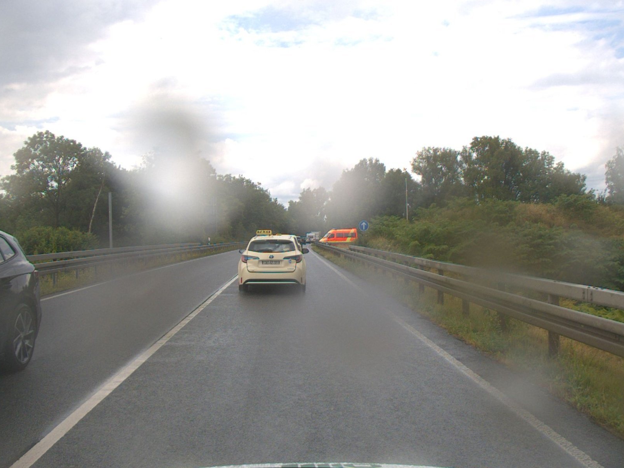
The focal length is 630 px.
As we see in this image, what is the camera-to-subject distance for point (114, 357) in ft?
25.3

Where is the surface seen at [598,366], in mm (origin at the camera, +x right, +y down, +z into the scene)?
(3433, 1515, 7644)

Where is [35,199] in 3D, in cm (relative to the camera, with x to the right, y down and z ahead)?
(-2785, -331, 6287)

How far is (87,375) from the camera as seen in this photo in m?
6.72

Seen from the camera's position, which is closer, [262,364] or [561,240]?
[262,364]

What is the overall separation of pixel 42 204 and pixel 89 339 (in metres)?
59.1

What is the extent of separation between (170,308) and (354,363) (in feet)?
20.5

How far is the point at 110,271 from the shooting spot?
2495 cm

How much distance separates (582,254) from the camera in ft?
99.3

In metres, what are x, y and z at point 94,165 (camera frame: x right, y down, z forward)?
(-22.86, -6.81, 65.57)

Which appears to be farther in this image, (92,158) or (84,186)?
(84,186)

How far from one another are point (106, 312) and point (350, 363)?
636 cm

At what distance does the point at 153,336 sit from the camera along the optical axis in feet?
30.6

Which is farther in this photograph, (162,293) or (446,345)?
(162,293)

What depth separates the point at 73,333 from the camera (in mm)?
9434

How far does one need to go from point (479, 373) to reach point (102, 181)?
70.4 metres

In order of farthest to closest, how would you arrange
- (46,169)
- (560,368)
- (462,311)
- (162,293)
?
(46,169)
(162,293)
(462,311)
(560,368)

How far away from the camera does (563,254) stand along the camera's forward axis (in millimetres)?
30354

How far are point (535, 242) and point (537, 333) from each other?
71.8 feet

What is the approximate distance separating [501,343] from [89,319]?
6937 millimetres

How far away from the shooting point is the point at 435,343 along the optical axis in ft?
29.1

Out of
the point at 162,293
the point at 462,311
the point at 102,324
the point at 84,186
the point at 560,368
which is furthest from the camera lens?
the point at 84,186

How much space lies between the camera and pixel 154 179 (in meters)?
49.5
